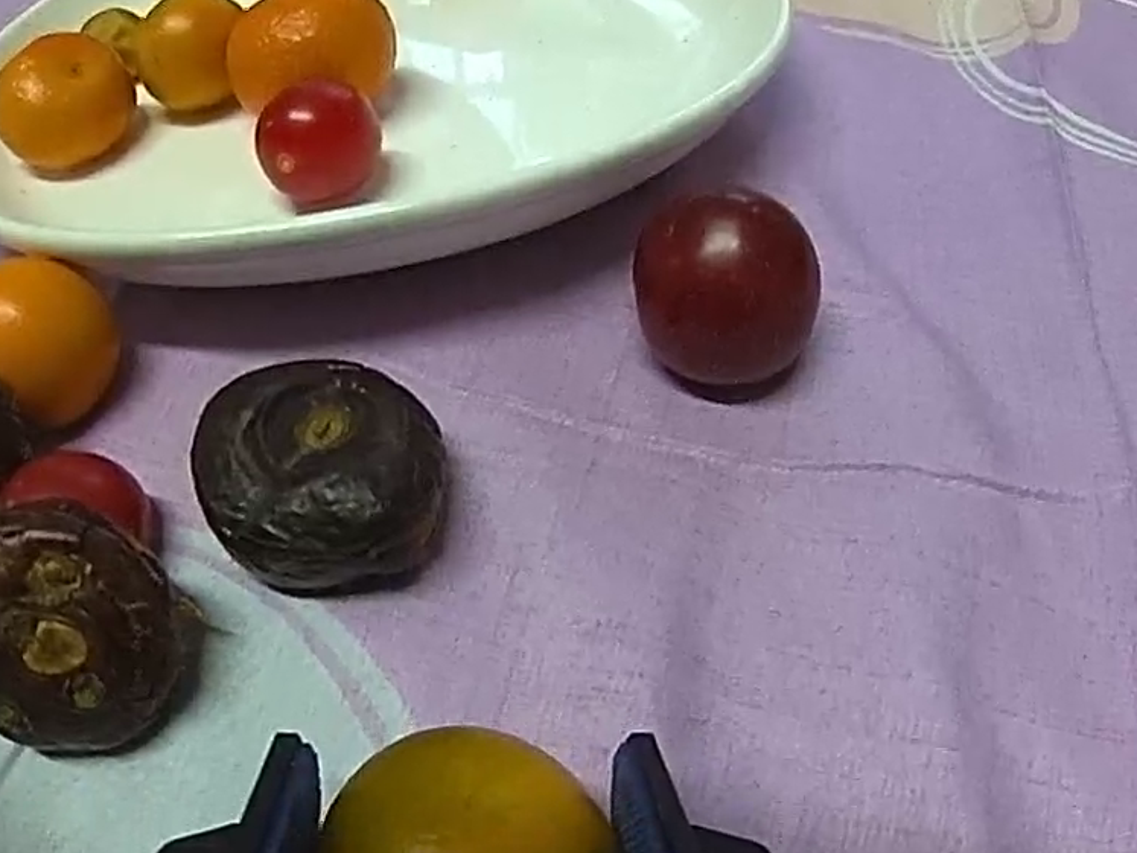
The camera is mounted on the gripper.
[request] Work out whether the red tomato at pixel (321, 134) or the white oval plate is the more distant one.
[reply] The white oval plate.
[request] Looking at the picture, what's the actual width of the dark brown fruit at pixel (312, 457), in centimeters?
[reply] Around 4.4 cm.
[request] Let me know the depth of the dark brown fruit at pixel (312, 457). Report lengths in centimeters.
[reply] Around 15.7 cm.
